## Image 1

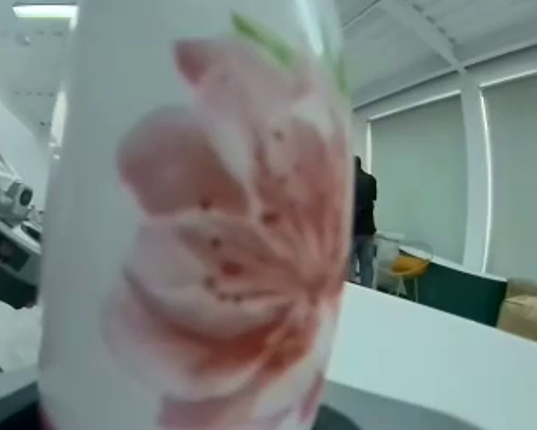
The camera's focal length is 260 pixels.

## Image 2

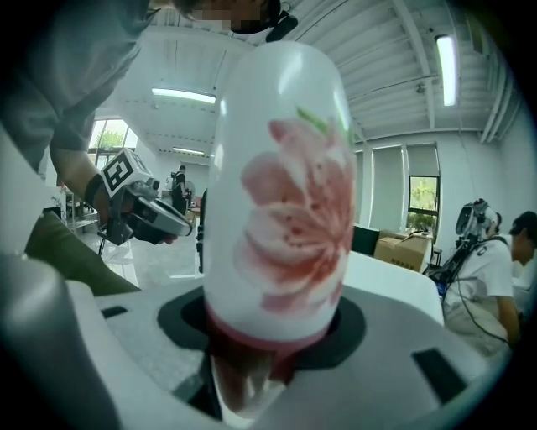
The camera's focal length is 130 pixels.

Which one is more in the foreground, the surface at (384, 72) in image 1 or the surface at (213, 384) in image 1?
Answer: surface at (213, 384) in image 1
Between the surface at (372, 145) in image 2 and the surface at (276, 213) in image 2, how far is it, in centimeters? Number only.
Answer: 393.4
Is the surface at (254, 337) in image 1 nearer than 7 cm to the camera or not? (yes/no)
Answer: yes
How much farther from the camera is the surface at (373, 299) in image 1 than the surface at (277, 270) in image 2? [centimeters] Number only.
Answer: 70.8
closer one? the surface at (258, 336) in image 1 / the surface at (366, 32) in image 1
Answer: surface at (258, 336) in image 1
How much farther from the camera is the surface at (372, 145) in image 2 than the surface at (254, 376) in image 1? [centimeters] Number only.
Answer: 229.8
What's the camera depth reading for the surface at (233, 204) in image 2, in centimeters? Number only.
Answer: 4.0
